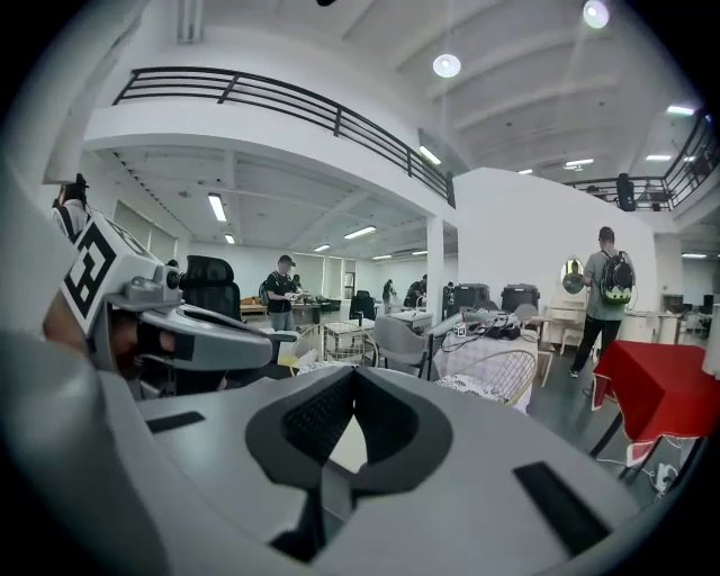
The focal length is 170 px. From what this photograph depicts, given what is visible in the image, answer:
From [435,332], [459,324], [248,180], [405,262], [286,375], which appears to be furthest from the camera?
[405,262]

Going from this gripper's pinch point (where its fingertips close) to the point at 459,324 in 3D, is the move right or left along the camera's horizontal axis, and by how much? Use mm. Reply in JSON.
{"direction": "right", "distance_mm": 747}

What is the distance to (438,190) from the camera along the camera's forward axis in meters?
3.466

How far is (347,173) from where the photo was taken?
185.0cm

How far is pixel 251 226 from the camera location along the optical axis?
415.7 centimetres

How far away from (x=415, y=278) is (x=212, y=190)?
6.404 metres

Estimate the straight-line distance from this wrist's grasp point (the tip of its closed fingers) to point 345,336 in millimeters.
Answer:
1925

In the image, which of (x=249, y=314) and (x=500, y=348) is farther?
(x=249, y=314)

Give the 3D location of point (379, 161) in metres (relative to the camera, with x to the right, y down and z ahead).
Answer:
(0.309, -1.764, 2.087)

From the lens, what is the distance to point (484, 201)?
9.436ft

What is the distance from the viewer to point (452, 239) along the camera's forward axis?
4.761 m

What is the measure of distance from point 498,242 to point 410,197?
1.990 metres

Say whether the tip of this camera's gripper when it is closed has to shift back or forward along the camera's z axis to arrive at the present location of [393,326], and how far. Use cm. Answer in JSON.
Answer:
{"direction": "forward", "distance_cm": 108.6}

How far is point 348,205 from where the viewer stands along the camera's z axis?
2.929 metres

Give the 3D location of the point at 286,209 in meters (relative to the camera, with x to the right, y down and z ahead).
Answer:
(-1.575, -1.680, 3.411)

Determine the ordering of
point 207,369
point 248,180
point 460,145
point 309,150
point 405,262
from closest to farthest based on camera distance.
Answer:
point 207,369, point 309,150, point 248,180, point 460,145, point 405,262

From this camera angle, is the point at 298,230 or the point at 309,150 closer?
the point at 309,150

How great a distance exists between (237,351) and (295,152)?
6.626 ft

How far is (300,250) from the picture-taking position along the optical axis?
6.037 meters

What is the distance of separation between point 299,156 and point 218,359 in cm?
205.2

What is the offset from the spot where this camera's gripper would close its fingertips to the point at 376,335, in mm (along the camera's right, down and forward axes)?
(152, 340, 1199)

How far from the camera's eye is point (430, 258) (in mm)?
3060

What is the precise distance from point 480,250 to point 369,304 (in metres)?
2.634

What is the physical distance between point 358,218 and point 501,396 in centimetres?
384.4

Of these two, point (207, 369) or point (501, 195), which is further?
point (501, 195)

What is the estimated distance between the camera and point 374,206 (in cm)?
325.3

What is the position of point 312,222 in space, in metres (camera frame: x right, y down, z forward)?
(-1.180, -1.652, 4.174)
